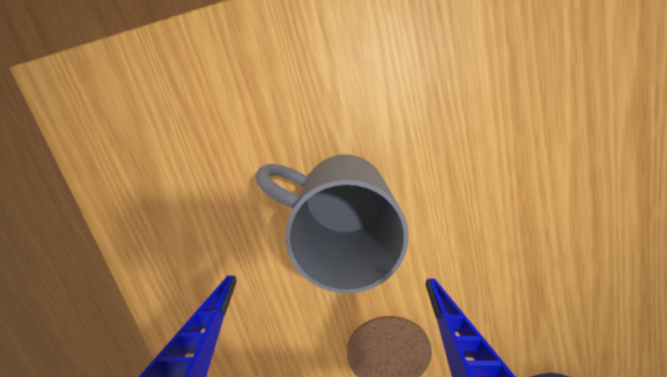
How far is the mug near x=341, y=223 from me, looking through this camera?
29.9 centimetres
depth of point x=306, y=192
19.4 centimetres
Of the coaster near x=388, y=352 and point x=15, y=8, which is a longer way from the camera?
point x=15, y=8
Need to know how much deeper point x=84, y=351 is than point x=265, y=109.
112.6 centimetres
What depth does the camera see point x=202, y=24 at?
25.9 centimetres
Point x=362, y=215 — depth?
29.6 centimetres
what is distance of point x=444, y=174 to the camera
28.8 centimetres
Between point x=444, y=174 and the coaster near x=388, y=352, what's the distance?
20.6 centimetres
